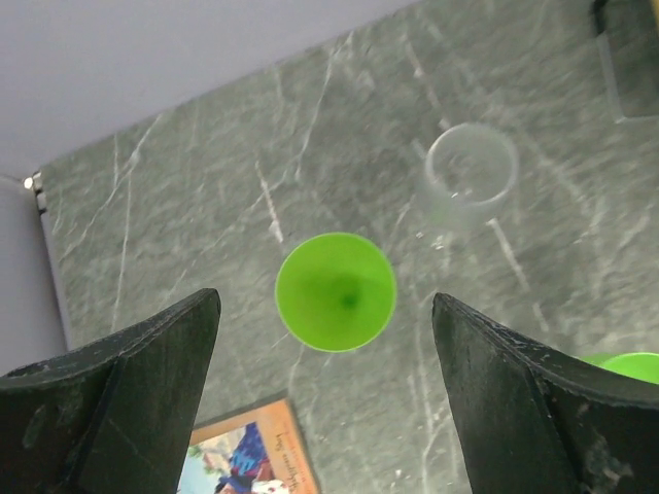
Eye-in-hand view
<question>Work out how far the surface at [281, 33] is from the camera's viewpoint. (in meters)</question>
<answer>0.470</answer>
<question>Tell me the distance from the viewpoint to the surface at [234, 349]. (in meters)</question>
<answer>0.447</answer>
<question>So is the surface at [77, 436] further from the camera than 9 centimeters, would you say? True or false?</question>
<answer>false</answer>
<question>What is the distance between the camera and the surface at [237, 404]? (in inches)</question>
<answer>17.1</answer>
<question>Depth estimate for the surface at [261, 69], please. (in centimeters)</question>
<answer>51.0</answer>
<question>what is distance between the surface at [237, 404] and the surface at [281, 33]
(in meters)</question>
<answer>0.426</answer>
